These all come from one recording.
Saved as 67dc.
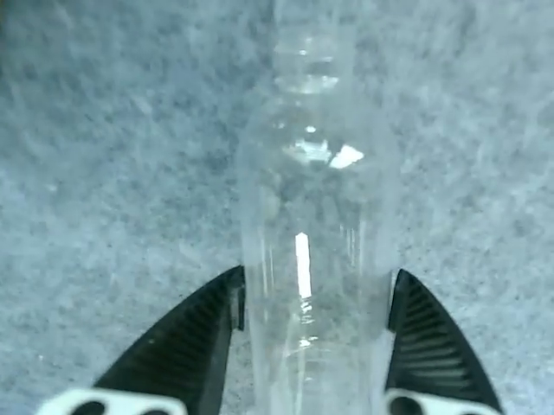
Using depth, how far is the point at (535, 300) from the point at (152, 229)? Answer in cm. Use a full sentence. A string stretched from the point at (535, 300) to the point at (152, 229) would measure 13 cm.
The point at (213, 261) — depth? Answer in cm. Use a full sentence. The point at (213, 261) lies at roughly 13 cm from the camera.
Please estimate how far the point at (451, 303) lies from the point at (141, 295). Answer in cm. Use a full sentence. A string stretched from the point at (451, 303) to the point at (141, 295) would measure 11 cm.
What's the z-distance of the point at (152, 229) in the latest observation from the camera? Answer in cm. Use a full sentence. Looking through the camera, the point at (152, 229) in the latest observation is about 13 cm away.
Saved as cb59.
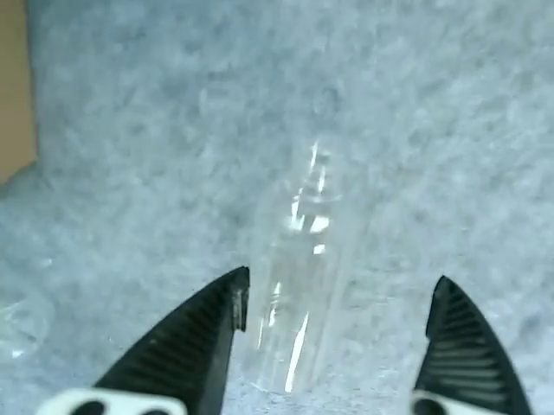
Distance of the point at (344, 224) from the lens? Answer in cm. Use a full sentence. The distance between the lens and the point at (344, 224) is 17 cm.
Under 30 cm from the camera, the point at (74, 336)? Yes
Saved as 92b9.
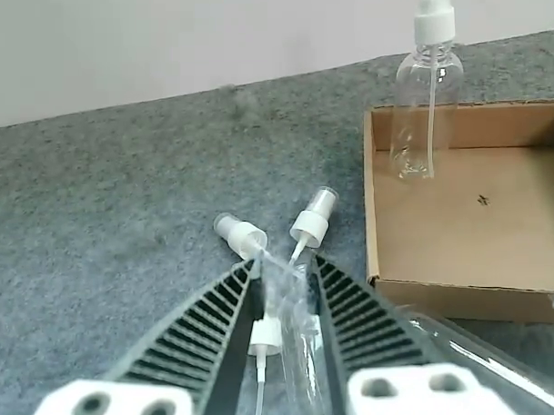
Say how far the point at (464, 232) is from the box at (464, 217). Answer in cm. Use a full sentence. The straight-line distance between the point at (464, 232) and the box at (464, 217) is 2 cm.
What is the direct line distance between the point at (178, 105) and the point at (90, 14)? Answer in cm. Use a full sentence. The point at (178, 105) and the point at (90, 14) sit about 17 cm from each other.
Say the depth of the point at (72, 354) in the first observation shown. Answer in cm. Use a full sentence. From where the picture was taken, the point at (72, 354) in the first observation shown is about 14 cm away.
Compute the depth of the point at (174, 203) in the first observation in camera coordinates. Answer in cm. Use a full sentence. Relative to the camera, the point at (174, 203) in the first observation sits at a depth of 12 cm.
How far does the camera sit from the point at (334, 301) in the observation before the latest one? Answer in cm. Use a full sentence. Along the camera's viewing axis, the point at (334, 301) in the observation before the latest one is 19 cm out.
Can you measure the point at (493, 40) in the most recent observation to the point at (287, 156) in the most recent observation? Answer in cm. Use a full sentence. distance from the point at (493, 40) in the most recent observation to the point at (287, 156) in the most recent observation is roughly 42 cm
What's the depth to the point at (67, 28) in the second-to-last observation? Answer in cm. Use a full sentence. Relative to the camera, the point at (67, 28) in the second-to-last observation sits at a depth of 14 cm.
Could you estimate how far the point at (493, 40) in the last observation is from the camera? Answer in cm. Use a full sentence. The range from the camera to the point at (493, 40) in the last observation is 65 cm.
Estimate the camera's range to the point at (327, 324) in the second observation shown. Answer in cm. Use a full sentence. The point at (327, 324) in the second observation shown lies at roughly 20 cm from the camera.
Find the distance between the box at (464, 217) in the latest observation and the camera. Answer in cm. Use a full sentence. From where the picture was taken, the box at (464, 217) in the latest observation is about 38 cm away.
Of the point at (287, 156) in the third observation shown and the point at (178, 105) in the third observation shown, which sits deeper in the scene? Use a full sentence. Comparing the point at (287, 156) in the third observation shown with the point at (178, 105) in the third observation shown, the object at greater depth is the point at (178, 105) in the third observation shown.
